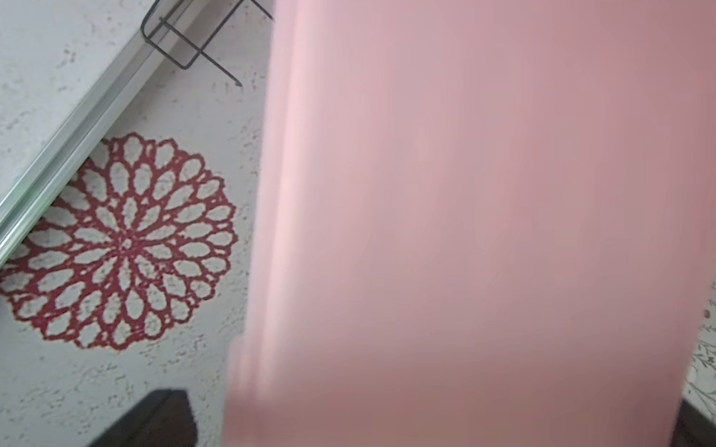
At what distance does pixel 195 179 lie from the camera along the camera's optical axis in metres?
0.524

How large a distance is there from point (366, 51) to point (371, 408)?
2.16 inches

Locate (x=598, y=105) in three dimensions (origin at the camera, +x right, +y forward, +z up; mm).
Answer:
(36, 66, 16)

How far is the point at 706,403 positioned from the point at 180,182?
0.489 metres

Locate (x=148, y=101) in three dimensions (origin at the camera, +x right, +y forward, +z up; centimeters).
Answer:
(-20.1, 47.9, 11.4)

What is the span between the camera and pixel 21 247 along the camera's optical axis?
480mm

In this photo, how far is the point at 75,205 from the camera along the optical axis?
19.11 inches

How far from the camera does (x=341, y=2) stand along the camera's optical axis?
2.61 inches

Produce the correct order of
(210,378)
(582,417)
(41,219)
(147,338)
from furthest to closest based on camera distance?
1. (210,378)
2. (147,338)
3. (41,219)
4. (582,417)

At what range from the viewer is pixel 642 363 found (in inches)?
3.08

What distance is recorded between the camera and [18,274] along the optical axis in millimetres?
486

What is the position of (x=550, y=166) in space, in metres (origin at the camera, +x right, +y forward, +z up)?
(0.030, 0.070, 0.008)

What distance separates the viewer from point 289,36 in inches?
2.76

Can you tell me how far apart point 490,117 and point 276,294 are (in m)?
0.043

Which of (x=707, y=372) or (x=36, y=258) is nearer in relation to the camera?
(x=707, y=372)

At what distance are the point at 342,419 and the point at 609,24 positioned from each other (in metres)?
0.073

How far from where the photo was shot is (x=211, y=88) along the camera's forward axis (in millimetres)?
499

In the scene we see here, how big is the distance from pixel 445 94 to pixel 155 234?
50.7 centimetres

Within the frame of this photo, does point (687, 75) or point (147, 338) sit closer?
point (687, 75)

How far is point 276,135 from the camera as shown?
7.5 centimetres

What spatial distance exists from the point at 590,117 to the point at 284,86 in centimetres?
4.6

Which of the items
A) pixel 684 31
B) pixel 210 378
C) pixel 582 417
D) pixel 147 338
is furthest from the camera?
pixel 210 378

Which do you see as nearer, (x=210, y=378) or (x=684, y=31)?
(x=684, y=31)
